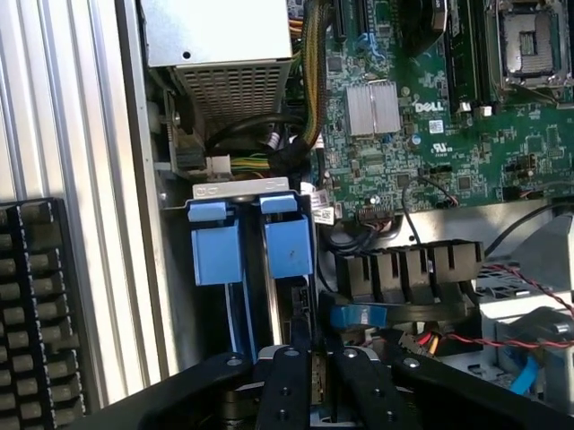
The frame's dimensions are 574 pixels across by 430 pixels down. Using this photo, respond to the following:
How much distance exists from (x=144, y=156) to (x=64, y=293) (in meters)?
0.207

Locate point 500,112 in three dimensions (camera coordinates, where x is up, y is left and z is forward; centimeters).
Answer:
(9.9, -19.8, 32.3)

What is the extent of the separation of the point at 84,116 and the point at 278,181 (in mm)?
238

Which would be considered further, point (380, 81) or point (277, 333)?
point (380, 81)

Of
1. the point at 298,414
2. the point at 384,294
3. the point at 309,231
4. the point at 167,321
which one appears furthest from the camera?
the point at 384,294

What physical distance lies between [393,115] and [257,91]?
0.151m

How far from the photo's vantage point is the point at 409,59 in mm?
314

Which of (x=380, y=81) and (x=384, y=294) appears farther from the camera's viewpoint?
(x=380, y=81)

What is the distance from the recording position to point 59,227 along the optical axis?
289 mm

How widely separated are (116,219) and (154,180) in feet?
0.640

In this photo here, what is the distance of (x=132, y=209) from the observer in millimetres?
318

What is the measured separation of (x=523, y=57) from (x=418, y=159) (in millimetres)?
138

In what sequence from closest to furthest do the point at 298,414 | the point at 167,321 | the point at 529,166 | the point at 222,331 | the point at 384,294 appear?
the point at 298,414
the point at 167,321
the point at 222,331
the point at 384,294
the point at 529,166

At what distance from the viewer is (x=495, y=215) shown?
33.6 cm

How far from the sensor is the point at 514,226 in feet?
0.966

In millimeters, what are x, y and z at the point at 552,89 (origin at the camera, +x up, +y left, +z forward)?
(121, -248, 325)

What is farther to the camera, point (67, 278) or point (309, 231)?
point (67, 278)

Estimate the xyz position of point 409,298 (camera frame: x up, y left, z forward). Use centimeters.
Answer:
(-5.5, -8.4, 24.2)

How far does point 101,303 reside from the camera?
12.46 inches

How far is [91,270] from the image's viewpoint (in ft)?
1.032

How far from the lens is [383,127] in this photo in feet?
0.989

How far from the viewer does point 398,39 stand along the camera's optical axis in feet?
1.024

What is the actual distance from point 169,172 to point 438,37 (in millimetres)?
215
